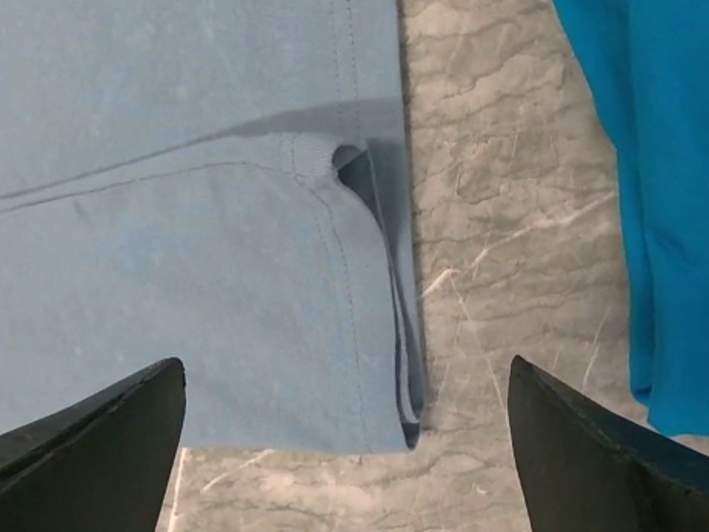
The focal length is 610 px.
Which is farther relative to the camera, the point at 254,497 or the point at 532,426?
the point at 254,497

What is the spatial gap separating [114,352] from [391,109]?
0.525 feet

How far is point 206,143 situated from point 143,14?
0.054 metres

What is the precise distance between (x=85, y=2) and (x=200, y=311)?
12.9cm

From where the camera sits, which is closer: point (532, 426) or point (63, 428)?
point (63, 428)

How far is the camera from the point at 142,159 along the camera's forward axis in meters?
0.247

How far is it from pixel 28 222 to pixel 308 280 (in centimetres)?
13.2

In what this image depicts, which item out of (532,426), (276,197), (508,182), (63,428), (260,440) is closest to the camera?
(63,428)

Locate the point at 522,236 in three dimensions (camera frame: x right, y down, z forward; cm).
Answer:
(5.8, -1.0, 21.0)

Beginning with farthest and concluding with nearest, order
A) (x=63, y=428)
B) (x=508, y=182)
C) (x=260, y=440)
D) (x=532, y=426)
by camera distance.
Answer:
(x=260, y=440)
(x=508, y=182)
(x=532, y=426)
(x=63, y=428)

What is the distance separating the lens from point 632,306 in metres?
0.198

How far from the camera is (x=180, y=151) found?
24.1 centimetres

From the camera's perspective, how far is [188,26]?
0.231 m

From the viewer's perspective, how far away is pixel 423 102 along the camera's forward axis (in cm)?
21.2

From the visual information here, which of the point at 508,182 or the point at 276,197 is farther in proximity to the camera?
the point at 276,197

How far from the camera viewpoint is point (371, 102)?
21.7 cm

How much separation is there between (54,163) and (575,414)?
0.238 m

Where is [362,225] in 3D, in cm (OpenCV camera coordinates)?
(0.3, -1.5, 22.5)

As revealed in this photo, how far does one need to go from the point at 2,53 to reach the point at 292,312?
0.163 metres

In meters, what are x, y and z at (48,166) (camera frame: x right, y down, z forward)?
(-0.130, -0.042, 0.260)

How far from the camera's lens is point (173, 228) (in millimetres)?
248

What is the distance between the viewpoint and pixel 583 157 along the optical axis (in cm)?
20.0

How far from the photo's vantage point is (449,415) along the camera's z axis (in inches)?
8.98
